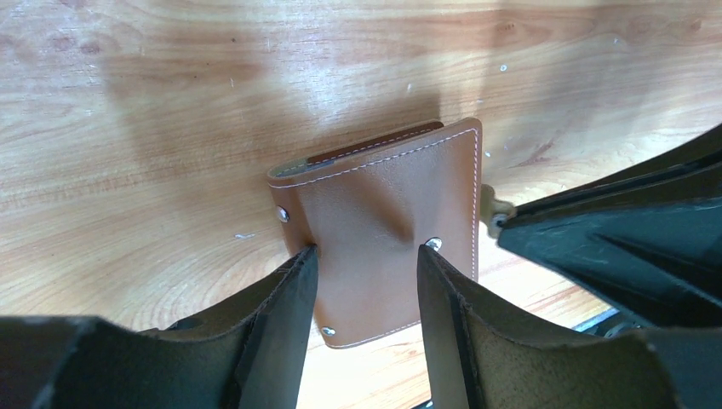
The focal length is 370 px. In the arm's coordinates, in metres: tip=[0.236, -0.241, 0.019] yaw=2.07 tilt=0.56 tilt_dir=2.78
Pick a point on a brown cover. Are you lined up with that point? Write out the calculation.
Brown cover: at (380, 195)
Spot straight below the gripper: (362, 248)
Error right in the picture ≈ 0.006 m
Error up in the picture ≈ 0.024 m
Picture right, in the arm's axes = (cos(yaw), sin(yaw)) = (cos(2.07), sin(2.07)) = (-0.479, 0.878)
Picture up, in the arm's axes = (-sin(yaw), cos(yaw)) = (-0.878, -0.479)
Move = error right × picture right + error up × picture up = 0.006 × (-0.479, 0.878) + 0.024 × (-0.878, -0.479) = (-0.024, -0.006) m
Target = tip + move = (0.236, -0.241) + (-0.024, -0.006) = (0.212, -0.247) m
Distance to move = √((-0.024)² + (-0.006)²) = 0.025 m
Lined up (within 0.02 m)? 0.025 ≥ 0.02, so no
